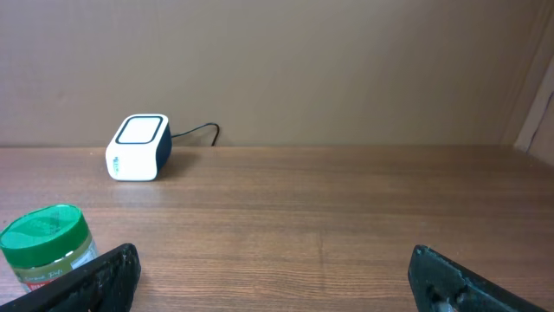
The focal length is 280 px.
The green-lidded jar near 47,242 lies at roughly 0.250m from the camera.
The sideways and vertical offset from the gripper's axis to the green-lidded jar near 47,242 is 0.205m to the left and 0.104m down.
